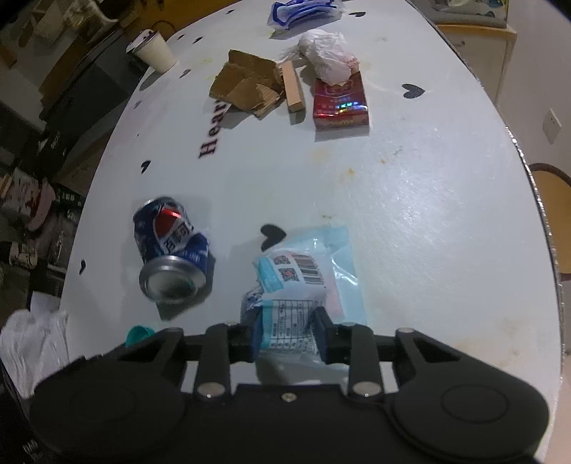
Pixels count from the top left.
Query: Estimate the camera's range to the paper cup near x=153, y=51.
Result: 434 mm
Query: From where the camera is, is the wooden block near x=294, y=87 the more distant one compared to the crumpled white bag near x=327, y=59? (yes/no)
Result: yes
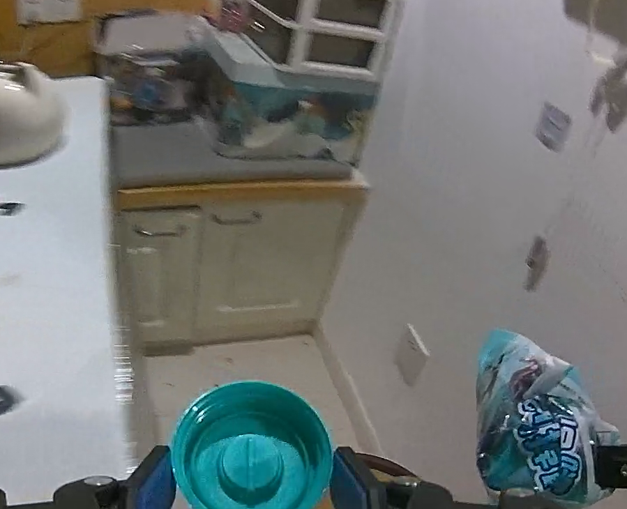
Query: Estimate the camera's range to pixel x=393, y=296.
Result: 1091 mm
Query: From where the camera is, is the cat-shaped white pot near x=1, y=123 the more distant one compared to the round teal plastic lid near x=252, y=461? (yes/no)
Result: yes
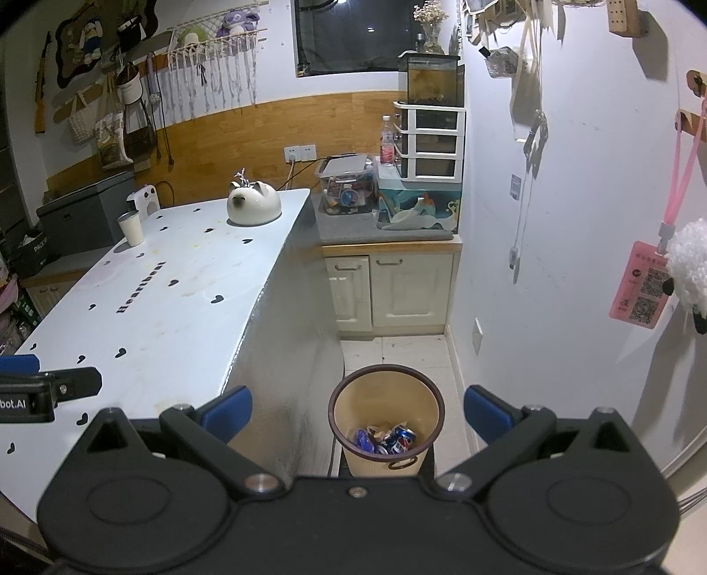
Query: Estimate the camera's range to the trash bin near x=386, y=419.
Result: 862 mm
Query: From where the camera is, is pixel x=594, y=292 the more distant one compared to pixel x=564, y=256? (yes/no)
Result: no
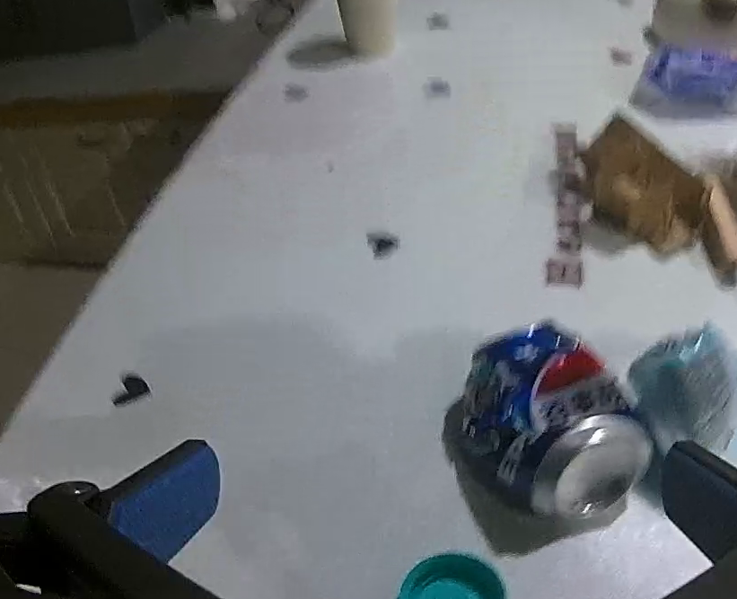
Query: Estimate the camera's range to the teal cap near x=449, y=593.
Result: 304 mm
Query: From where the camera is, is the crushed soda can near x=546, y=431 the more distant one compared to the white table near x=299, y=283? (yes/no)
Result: no
